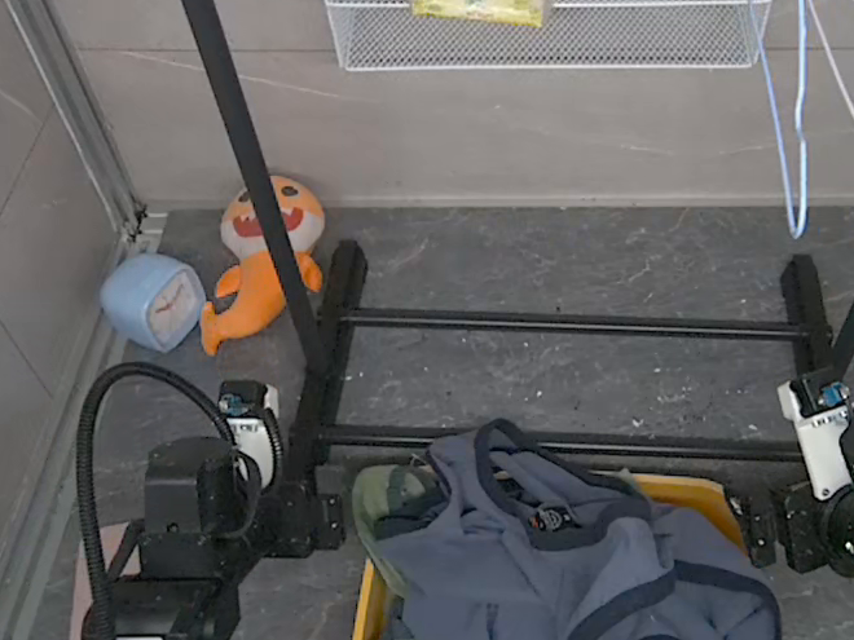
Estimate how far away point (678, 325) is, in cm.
112.5
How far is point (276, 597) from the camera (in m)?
0.908
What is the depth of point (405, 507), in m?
0.869
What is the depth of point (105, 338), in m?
1.133
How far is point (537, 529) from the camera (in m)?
0.799
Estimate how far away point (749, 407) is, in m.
1.040
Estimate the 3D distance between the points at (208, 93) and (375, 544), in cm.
41.1
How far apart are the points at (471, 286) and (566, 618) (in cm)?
52.6
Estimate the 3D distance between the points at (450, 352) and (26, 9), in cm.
58.9
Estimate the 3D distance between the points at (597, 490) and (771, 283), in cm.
42.1
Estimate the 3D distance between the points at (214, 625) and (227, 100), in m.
0.395
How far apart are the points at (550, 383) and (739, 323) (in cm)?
24.6
